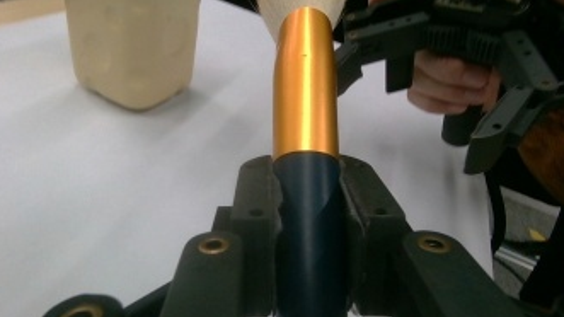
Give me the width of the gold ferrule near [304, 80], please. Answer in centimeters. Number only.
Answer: 1.6
